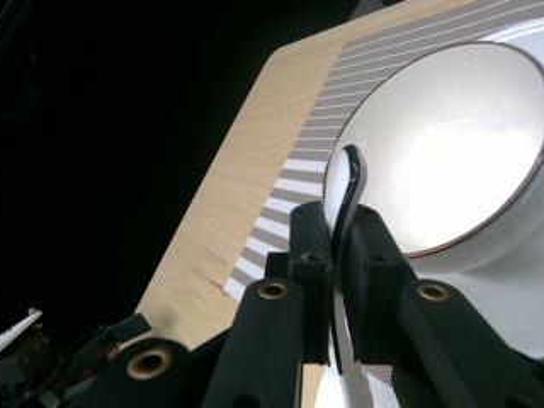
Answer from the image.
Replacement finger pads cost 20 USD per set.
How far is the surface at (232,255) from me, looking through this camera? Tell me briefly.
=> Estimated at 39.4 cm.
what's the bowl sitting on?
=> a white plate
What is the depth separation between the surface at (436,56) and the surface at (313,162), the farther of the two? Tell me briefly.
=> Something like 16.7 cm.
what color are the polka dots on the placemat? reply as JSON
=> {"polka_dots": false, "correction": "the placemat has stripes, in grey-brown and white"}
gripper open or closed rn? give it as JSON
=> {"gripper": "closed"}
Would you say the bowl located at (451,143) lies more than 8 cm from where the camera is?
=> yes
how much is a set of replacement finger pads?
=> A set of replacement finger pads costs 20 USD.
